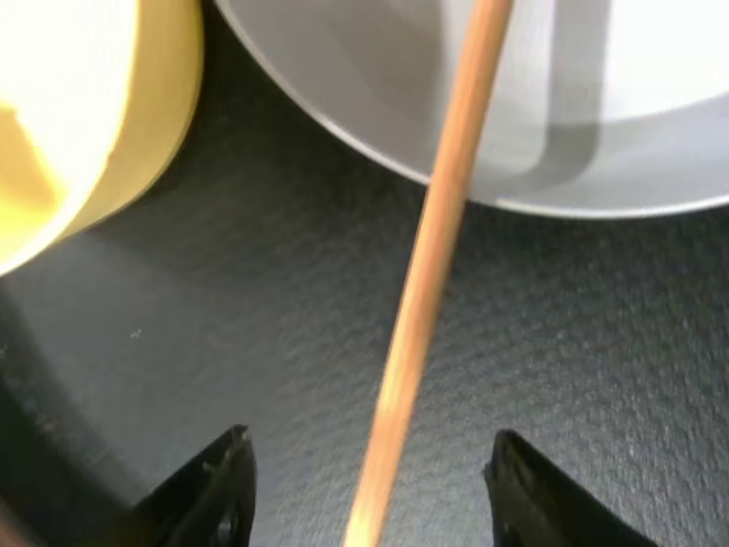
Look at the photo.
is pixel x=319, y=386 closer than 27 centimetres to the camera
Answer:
Yes.
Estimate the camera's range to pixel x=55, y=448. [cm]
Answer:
16.8 centimetres.
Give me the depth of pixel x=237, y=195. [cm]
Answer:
13.9 centimetres.
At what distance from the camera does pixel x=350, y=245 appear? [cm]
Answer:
13.5 centimetres.
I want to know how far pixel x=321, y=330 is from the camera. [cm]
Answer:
14.2 centimetres.
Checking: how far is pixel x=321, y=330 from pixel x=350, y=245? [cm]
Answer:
2.6 centimetres.
